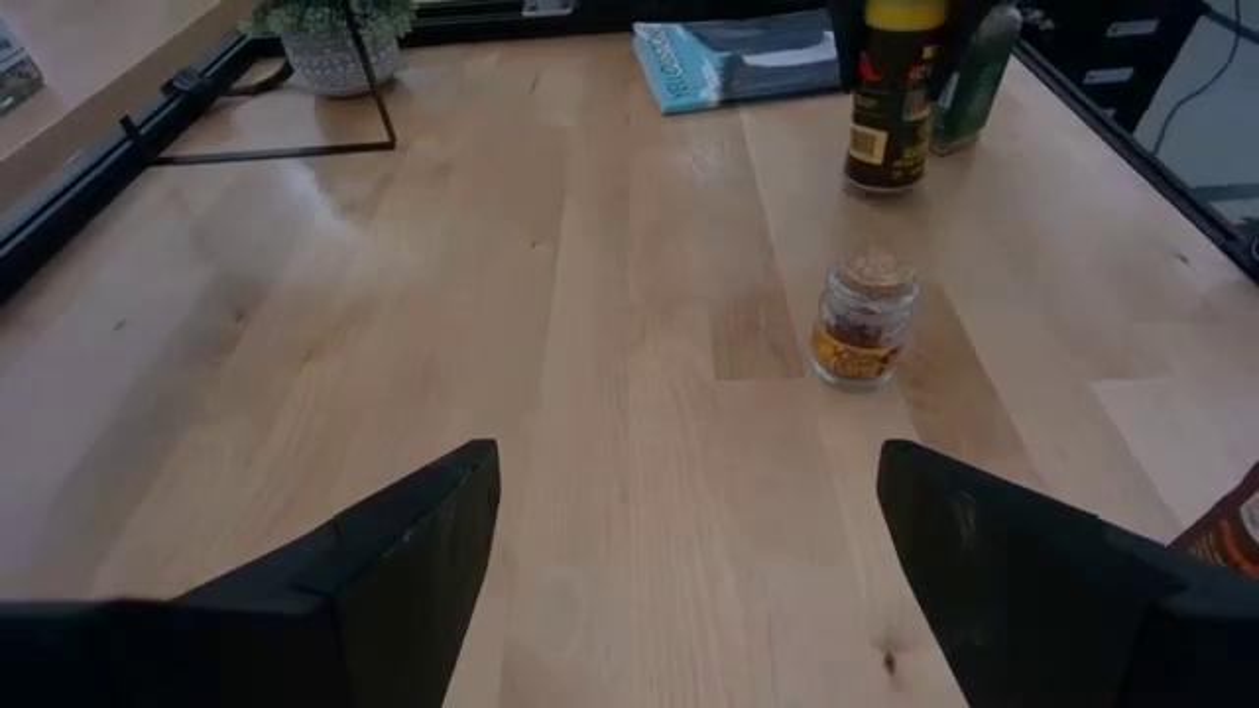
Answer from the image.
Prompt: Shove the blue booklet away from the green-lidded jar at (964, 105): does it go right or left in this picture?
Response: left

Prompt: If the camera moved only as far as the small cork-topped jar at (868, 303) is away, would it still fall short of the blue booklet?
Response: yes

Prompt: If I tell a helper to swap the blue booklet with the green-lidded jar at (964, 105), in which direction would they carry the green-lidded jar at (964, 105) across the image, left or right?
Response: left

